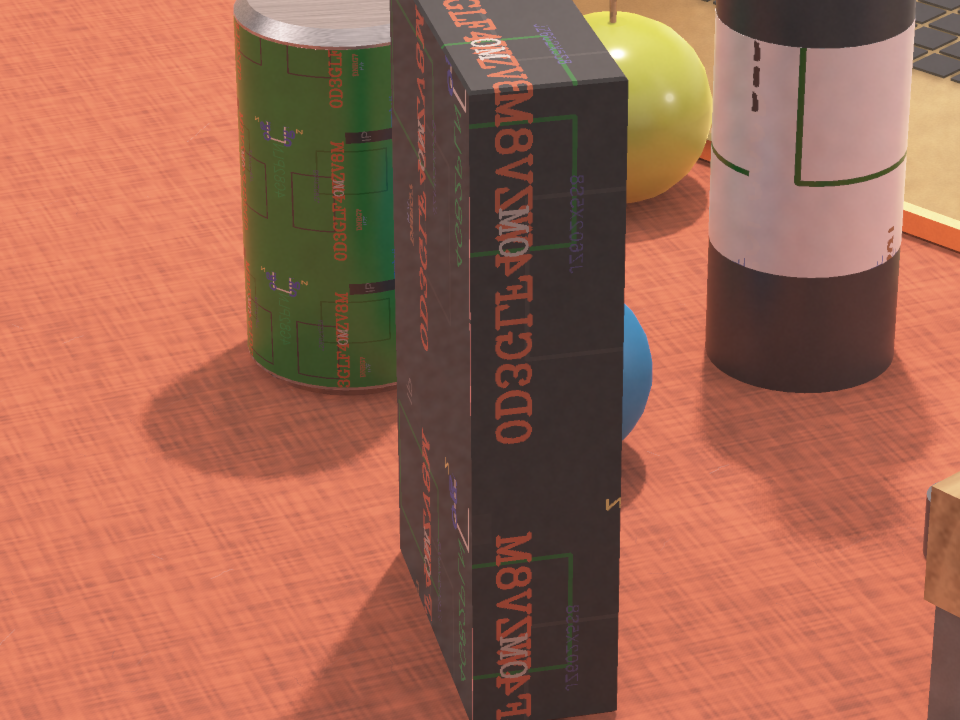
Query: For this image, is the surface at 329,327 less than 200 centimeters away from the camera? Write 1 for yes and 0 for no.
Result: 1
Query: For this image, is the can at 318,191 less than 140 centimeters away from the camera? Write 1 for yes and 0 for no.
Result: 1
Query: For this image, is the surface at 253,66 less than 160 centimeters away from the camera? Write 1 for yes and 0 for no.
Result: 1
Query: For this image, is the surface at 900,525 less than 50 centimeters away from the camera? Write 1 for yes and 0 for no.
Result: 0
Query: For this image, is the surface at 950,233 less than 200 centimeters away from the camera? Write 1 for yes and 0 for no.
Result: 1
